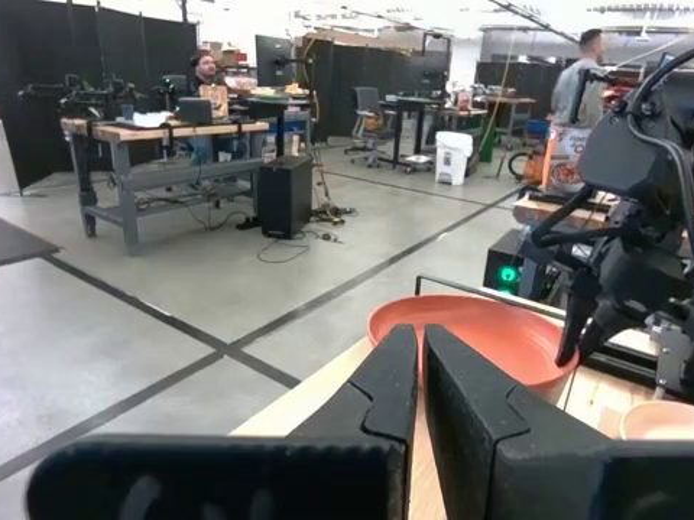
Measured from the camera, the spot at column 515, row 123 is 5.64 m away.
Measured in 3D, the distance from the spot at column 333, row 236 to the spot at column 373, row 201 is 1.25 m.
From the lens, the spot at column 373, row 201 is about 5.00 m away.
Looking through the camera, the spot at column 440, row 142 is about 5.62 m away.
